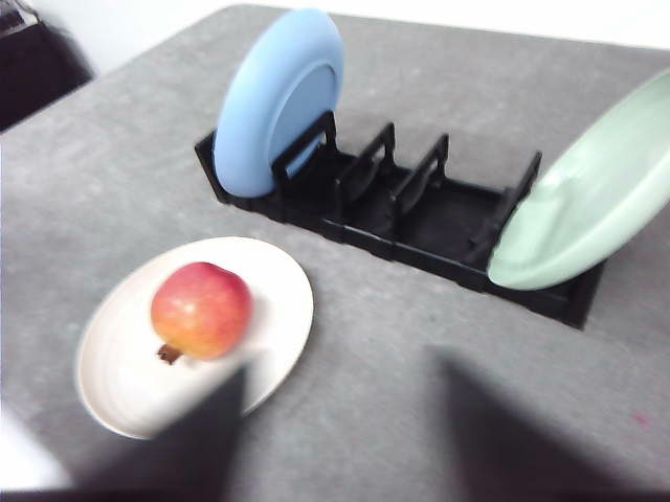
Is the fruit at pixel [201, 305] more than 4 centimeters in width? Reply YES or NO.
YES
please estimate depth for the plate at pixel [131, 391]
38.8 centimeters
need distance the fruit at pixel [201, 305] to the plate at pixel [131, 391]
9.9 centimeters
How far from the camera would you say the fruit at pixel [201, 305] is?
36.7 centimeters
